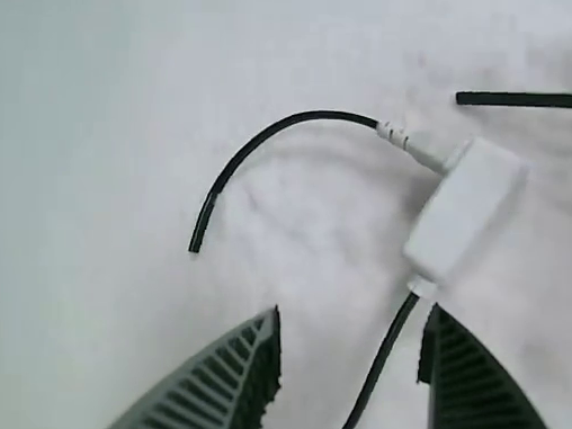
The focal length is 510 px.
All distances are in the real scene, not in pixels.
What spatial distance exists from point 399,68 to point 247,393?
175 millimetres

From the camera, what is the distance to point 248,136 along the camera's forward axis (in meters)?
0.27

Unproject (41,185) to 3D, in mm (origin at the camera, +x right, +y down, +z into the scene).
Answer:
(-161, -19, 347)

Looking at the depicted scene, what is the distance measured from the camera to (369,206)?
21.6 cm

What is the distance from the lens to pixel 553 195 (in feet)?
0.59

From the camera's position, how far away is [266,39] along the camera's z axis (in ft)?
0.92

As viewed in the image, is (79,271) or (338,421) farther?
(79,271)

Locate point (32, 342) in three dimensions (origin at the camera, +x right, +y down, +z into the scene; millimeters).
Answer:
(-146, 74, 301)

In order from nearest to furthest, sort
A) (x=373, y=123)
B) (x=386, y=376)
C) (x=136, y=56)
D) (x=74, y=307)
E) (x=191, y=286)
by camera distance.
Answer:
1. (x=386, y=376)
2. (x=373, y=123)
3. (x=191, y=286)
4. (x=74, y=307)
5. (x=136, y=56)

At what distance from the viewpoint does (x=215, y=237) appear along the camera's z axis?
25.5cm

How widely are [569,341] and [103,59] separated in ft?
1.07

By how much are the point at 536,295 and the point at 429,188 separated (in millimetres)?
58

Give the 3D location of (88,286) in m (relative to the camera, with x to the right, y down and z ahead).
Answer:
(-0.111, 0.041, 0.291)

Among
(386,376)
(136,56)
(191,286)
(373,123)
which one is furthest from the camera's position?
(136,56)

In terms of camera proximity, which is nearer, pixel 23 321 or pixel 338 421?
pixel 338 421

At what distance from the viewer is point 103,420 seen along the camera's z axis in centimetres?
25.5

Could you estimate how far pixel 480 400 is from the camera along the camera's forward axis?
9.3 cm

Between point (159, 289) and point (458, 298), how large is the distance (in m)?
0.15

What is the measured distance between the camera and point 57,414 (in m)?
0.27

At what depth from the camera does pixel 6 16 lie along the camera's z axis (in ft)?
1.49

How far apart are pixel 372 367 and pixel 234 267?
0.08m

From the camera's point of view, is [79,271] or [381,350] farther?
[79,271]

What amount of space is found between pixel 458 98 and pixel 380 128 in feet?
0.11
